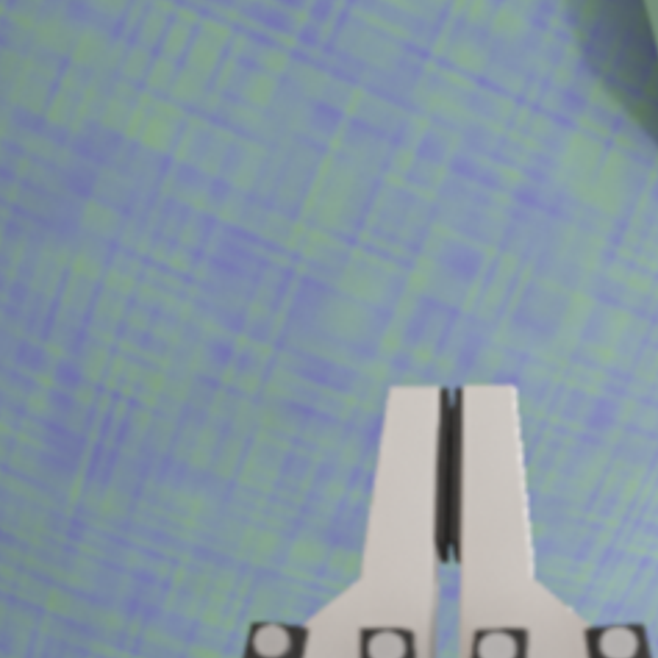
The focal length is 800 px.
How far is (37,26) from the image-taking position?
0.634ft

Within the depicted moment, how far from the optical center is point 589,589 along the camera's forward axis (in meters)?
0.25

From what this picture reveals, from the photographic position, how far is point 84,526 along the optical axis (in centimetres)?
22.9

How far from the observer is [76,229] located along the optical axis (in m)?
0.21

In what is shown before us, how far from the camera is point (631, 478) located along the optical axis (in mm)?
236

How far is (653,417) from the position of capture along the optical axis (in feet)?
0.76

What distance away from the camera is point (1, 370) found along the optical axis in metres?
0.22
